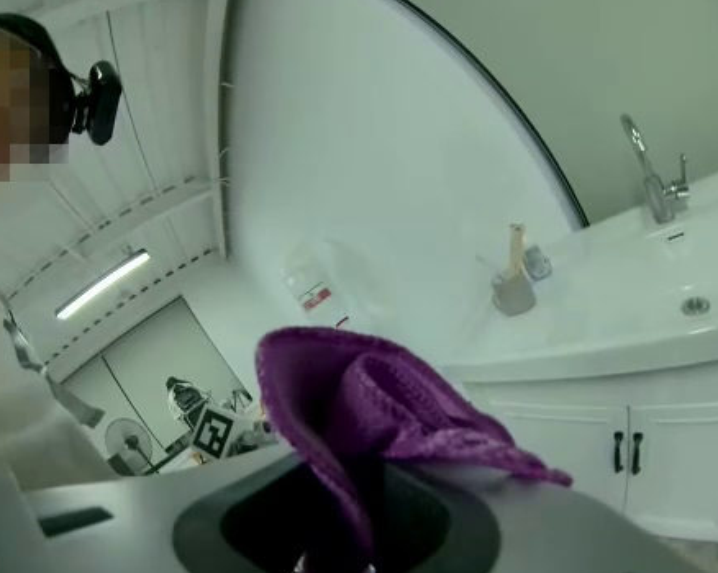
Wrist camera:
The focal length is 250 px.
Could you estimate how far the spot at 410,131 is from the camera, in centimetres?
85.7
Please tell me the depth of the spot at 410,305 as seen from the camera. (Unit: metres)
1.322
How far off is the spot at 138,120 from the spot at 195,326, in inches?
119.0
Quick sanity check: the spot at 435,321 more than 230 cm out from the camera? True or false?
False
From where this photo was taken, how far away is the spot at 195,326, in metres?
3.401
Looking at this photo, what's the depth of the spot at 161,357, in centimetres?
305.0
